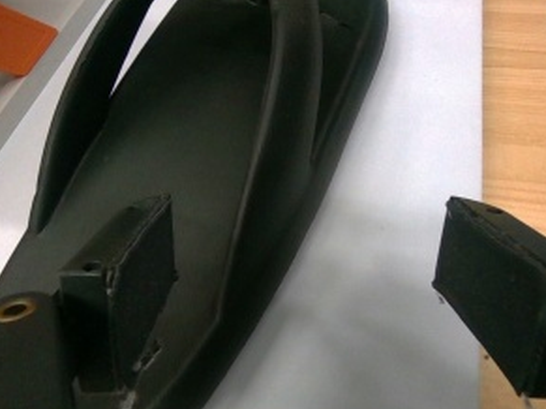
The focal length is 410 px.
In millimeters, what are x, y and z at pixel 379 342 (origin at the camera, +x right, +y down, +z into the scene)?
(38, 49, 144)

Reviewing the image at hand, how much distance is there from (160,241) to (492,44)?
0.230 m

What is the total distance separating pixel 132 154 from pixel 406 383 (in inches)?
5.36

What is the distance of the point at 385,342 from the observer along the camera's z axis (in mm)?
144

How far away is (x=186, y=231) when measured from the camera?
6.08 inches

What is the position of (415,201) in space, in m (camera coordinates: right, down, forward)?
(0.059, -0.001, 0.171)

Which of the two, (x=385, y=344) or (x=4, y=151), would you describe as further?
(x=4, y=151)

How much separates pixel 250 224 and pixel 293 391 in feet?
0.195

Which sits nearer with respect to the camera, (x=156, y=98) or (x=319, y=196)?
(x=319, y=196)

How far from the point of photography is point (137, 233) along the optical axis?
8.2 centimetres

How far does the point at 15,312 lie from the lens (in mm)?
66

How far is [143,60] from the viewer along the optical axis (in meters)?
0.200

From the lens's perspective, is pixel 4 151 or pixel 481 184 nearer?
pixel 481 184

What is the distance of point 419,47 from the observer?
0.217m

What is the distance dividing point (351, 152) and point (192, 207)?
0.252 feet

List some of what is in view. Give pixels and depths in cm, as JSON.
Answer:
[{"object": "sandal", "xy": [196, 167], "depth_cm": 16.8}]

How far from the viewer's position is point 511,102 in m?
0.212

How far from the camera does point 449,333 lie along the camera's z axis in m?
0.144
